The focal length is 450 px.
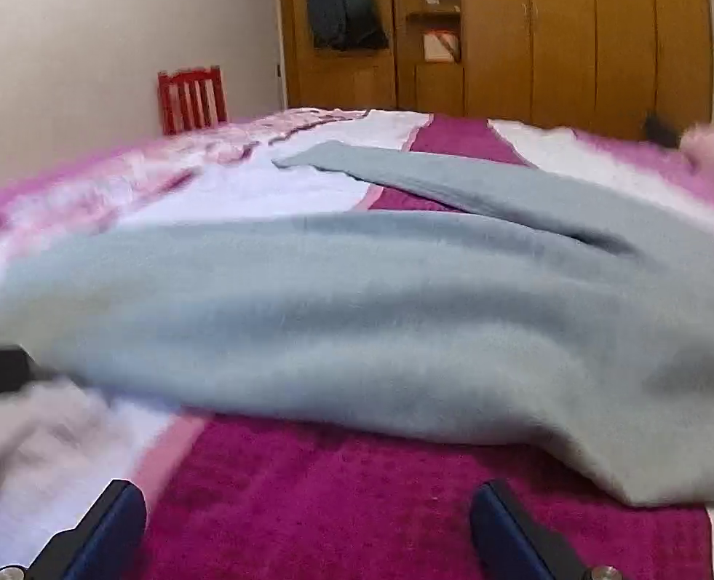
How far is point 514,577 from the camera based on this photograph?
0.080 meters

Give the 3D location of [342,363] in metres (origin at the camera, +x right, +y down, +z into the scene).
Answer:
(-0.005, 0.026, 0.153)

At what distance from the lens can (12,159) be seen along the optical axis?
1.183 m

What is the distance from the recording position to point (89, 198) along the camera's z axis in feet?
1.370

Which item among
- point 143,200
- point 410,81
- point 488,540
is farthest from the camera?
point 410,81

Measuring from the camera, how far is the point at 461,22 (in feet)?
7.542

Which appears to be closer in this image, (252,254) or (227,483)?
(227,483)

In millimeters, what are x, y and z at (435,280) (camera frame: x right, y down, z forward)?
(34, -5, 190)

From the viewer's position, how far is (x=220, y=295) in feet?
0.630

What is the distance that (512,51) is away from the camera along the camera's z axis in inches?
89.06

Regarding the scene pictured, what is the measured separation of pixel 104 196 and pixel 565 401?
1.532 feet

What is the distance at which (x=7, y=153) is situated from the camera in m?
1.159

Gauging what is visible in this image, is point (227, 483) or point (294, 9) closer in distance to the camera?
point (227, 483)

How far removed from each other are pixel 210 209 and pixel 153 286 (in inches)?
6.05

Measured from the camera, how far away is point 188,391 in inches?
5.85

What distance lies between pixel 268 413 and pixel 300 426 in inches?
0.47

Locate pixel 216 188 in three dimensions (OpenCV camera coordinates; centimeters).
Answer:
(-13.8, -10.6, 42.5)

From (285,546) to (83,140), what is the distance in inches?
74.91

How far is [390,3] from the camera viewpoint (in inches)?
107.76

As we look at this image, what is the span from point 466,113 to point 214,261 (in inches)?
104.36

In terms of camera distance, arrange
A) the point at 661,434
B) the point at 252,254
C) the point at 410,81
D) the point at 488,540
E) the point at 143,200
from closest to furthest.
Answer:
the point at 488,540, the point at 661,434, the point at 252,254, the point at 143,200, the point at 410,81

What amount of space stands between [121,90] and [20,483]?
2.072 metres

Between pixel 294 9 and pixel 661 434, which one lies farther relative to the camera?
pixel 294 9
